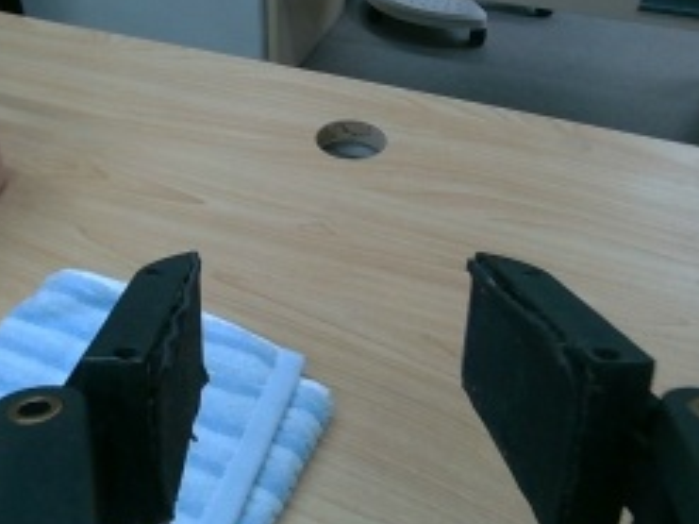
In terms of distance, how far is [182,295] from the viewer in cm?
8.7

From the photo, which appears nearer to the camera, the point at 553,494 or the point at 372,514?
the point at 553,494

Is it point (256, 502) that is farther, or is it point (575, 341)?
point (256, 502)

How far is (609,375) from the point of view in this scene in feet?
0.231

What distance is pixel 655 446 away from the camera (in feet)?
0.230

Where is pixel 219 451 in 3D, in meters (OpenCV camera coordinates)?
(-0.052, 0.075, 0.240)

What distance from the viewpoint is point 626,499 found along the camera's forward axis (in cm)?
7.5

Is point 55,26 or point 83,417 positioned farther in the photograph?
point 55,26

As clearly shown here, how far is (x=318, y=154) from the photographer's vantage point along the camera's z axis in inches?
16.39

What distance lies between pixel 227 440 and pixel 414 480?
7.8 cm

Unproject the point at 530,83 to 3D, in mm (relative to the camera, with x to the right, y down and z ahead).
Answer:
(481, -480, 1712)

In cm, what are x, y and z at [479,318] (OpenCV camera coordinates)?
(1.9, 0.9, 9.6)

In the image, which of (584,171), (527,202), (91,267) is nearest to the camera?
(91,267)

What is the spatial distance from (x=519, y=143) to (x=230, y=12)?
123.1cm

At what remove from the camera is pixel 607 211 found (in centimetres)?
39.2

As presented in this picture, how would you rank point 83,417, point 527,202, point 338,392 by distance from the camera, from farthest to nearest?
1. point 527,202
2. point 338,392
3. point 83,417

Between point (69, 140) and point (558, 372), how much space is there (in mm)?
415

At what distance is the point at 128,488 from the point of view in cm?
7.1

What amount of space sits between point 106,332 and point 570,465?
57mm

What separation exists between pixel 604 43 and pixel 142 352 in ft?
6.856

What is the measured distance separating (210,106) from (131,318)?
0.405 m

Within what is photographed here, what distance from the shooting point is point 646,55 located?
6.102 ft

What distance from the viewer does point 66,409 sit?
0.210 ft
